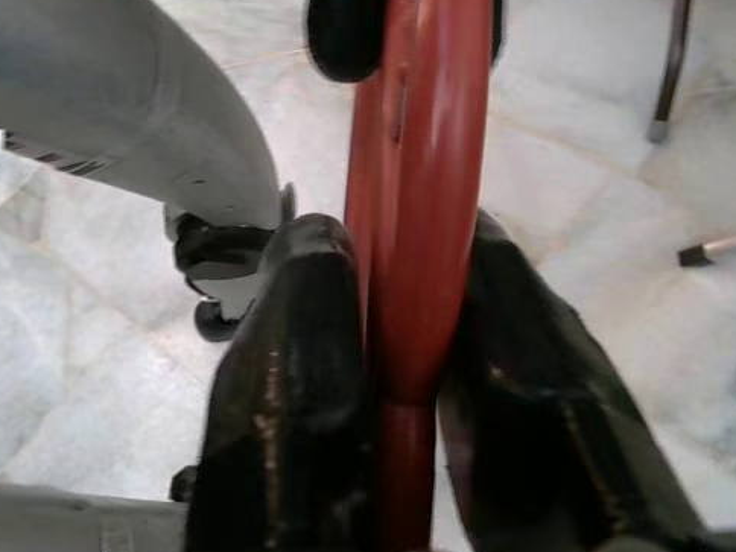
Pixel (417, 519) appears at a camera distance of 69 millimetres.
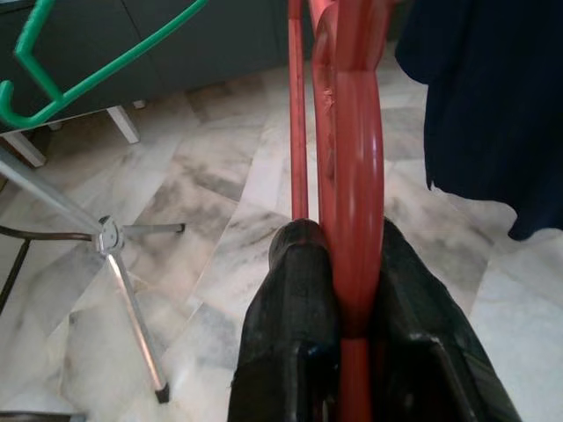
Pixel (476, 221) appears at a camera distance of 886 millimetres.
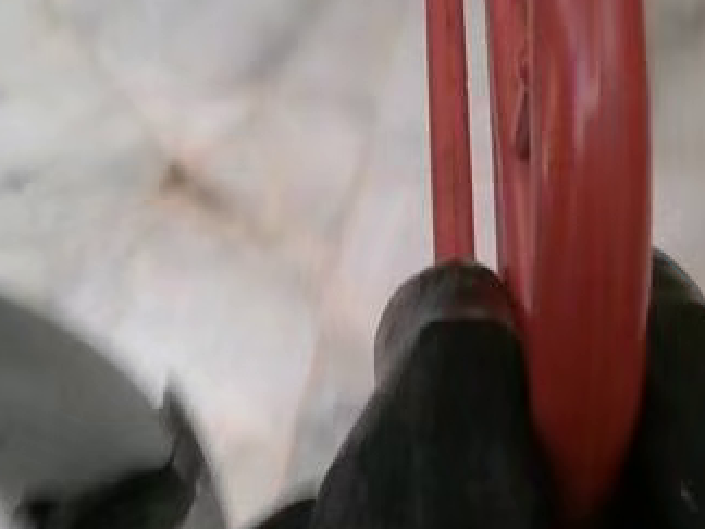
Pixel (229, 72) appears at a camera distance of 1038 millimetres.
